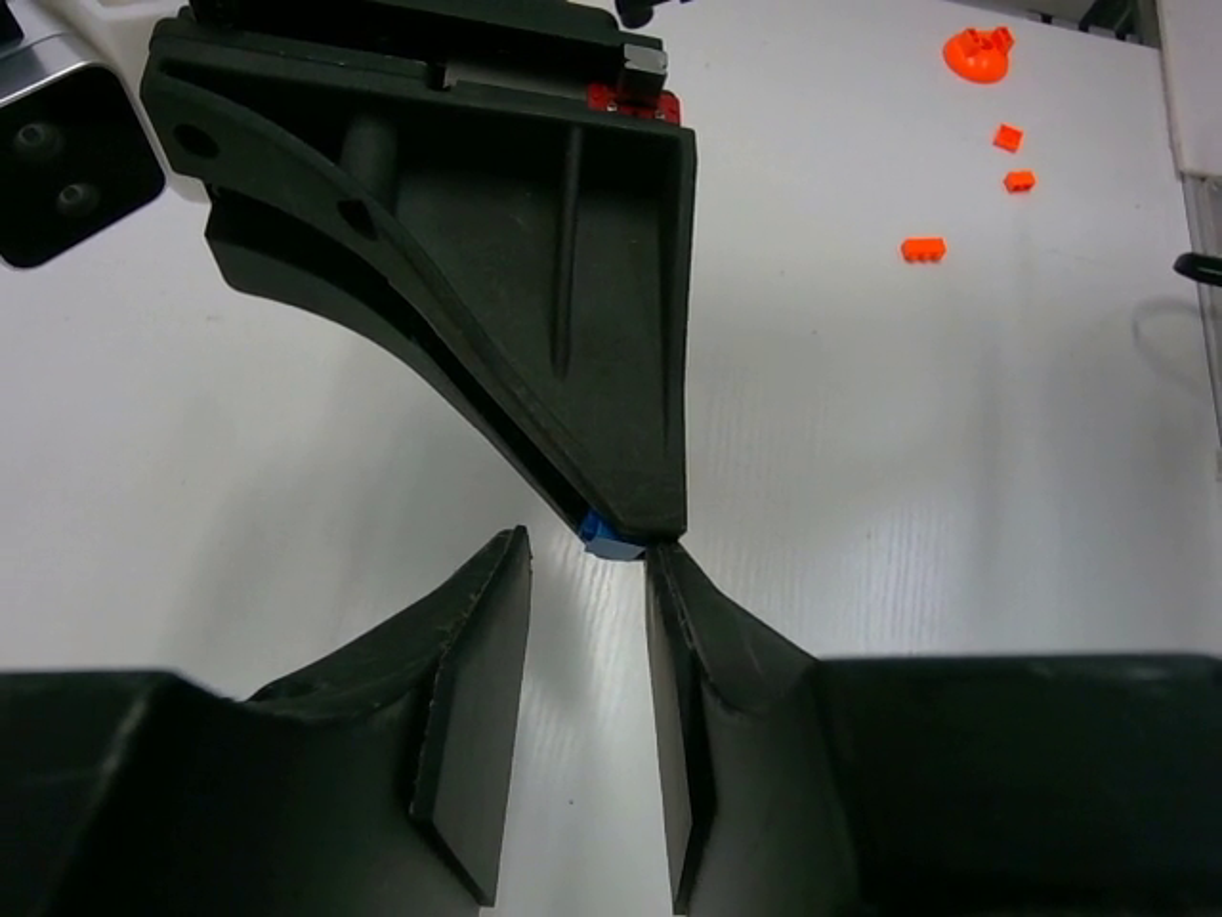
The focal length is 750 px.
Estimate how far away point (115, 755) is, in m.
0.03
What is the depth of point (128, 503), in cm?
34.4
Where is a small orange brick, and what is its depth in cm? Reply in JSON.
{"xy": [1020, 182], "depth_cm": 47.5}
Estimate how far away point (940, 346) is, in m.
0.42
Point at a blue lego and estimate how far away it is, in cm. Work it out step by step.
Location: (604, 543)
Opposite edges: (580, 524), (631, 560)
Apparent size = √((631 − 580)² + (560 − 524)²) = 62 px
True size ≈ 1.2 cm
Distance from the camera = focal length × true size / apparent size = 750 × 1.2 / 62 = 14.5 cm
